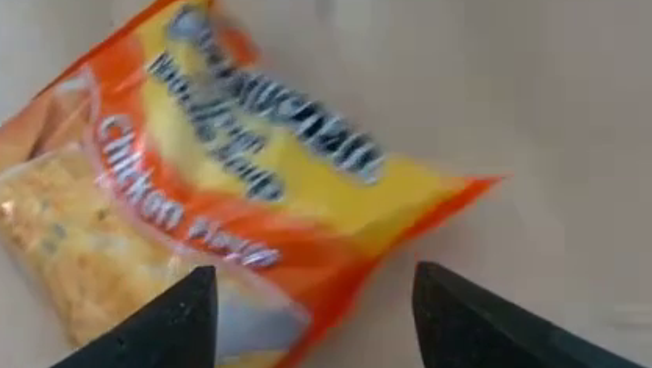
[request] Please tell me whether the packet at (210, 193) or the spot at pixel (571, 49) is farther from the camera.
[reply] The spot at pixel (571, 49) is deeper.
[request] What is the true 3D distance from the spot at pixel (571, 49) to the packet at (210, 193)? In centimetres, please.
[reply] Roughly 13.7 centimetres in a straight line.
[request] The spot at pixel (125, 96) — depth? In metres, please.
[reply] Somewhere near 0.148 metres.
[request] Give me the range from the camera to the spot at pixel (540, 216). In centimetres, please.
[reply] It's about 15.9 centimetres away.
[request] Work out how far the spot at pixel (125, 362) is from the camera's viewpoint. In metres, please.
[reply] About 0.062 metres from the camera.
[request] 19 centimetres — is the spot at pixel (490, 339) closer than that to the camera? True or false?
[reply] true
